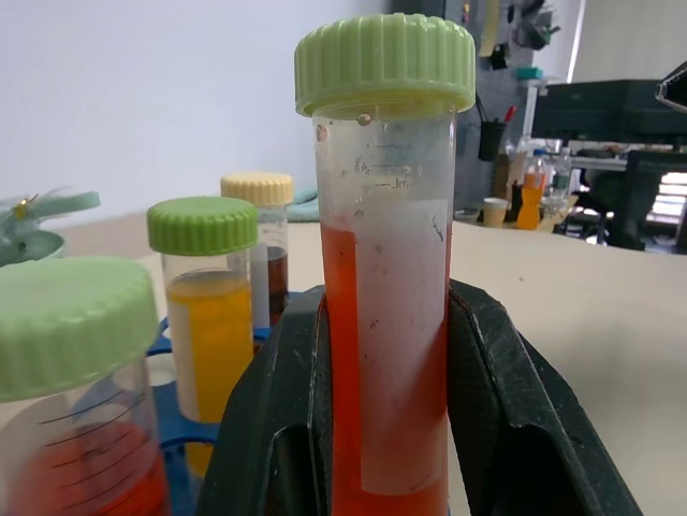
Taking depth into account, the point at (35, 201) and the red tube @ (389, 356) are 39 cm apart.
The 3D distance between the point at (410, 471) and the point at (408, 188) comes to 6 cm.
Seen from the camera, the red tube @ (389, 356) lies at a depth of 8 cm.
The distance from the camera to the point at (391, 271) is 8 cm.
